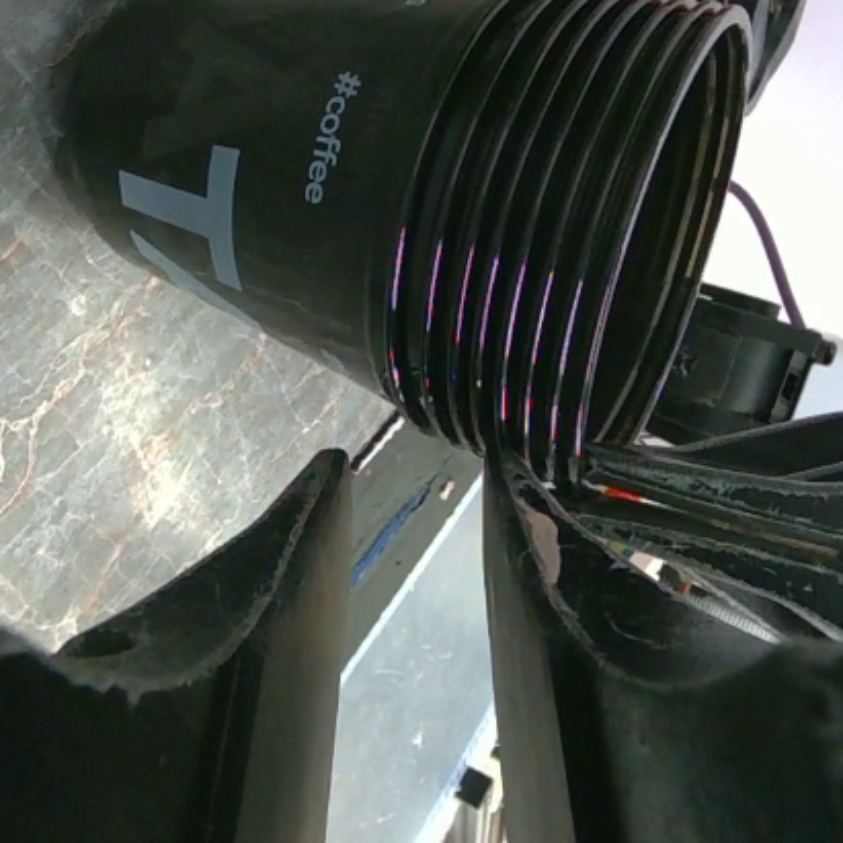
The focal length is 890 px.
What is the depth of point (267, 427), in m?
0.302
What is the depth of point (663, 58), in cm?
13.4
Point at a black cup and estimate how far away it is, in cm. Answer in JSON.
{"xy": [413, 167], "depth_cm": 13.6}
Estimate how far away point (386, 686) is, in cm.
50.6
